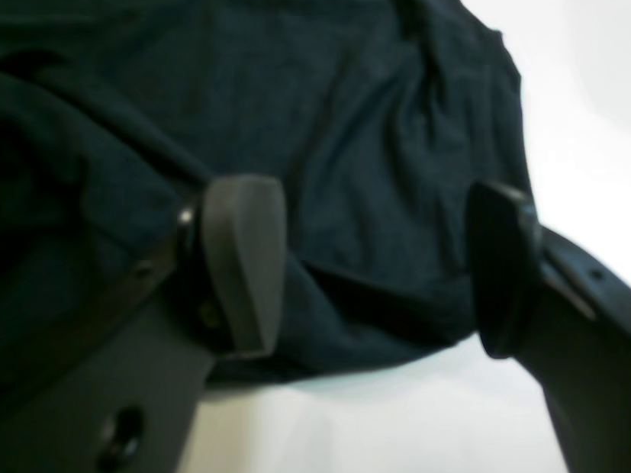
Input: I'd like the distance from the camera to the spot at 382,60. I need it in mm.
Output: approx. 237 mm
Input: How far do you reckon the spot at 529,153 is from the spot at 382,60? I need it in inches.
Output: approx. 3.9 in
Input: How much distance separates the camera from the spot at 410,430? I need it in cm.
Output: approx. 17.1 cm
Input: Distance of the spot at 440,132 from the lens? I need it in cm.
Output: approx. 22.1 cm
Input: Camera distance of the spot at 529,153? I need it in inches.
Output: approx. 8.6 in
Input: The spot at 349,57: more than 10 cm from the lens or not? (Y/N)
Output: Y
